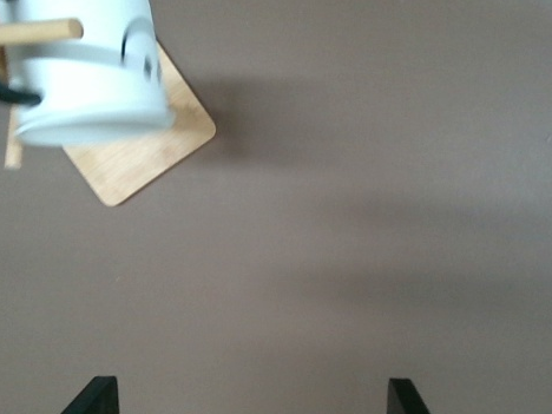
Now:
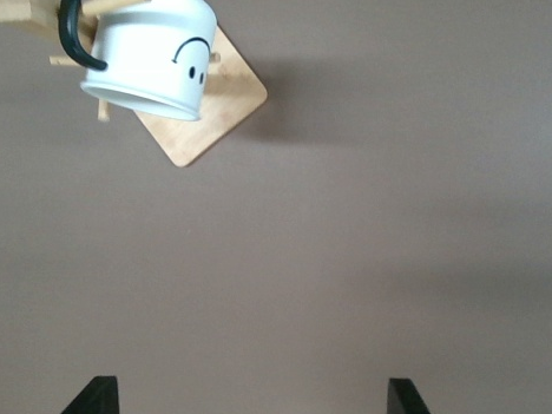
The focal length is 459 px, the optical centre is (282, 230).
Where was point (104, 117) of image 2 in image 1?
[13, 164]
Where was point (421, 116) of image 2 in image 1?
[383, 163]
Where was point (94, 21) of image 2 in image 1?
[3, 49]
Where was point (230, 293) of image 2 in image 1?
[165, 350]
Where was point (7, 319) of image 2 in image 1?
out of view
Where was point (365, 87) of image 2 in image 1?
[324, 129]
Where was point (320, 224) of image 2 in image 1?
[270, 276]
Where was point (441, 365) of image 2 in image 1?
out of view
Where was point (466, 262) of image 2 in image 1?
[423, 319]
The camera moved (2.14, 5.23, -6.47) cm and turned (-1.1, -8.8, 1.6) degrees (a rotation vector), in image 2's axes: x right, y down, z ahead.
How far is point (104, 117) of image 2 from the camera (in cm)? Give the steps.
In image 1: (13, 164)
Lens distortion: small
Without the rotation = (13, 164) rotated by (1.1, 8.8, -1.6) degrees = (98, 166)
Disparity in y = 166 - 117 = 49 px
Pixels from centre = 166 - 230 = -64 px
Depth = (focal length * move down - pixels from centre * move ahead) / disparity = (459 * 5.23 - (-64) * (-6.47)) / 49 = (2400.57 - 414.08) / 49 = 1986.49 / 49 = 40.5 cm
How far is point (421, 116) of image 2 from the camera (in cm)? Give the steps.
In image 1: (383, 163)
Lens distortion: small
Without the rotation = (383, 163) rotated by (1.1, 8.8, -1.6) degrees = (458, 147)
Disparity in x = 458 - 421 = 37 px
Pixels from centre = 458 - 282 = 176 px
Depth = (focal length * move right - pixels from centre * move ahead) / disparity = (459 * 2.14 - 176 * (-6.47)) / 37 = (982.26 - (-1138.72)) / 37 = 2120.98 / 37 = 57.3 cm
